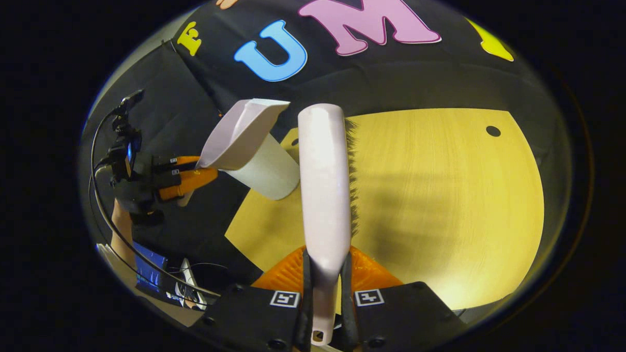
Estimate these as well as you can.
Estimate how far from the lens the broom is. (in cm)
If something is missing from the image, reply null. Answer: ~10.6 cm
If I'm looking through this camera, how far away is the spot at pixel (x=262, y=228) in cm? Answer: ~53.2 cm
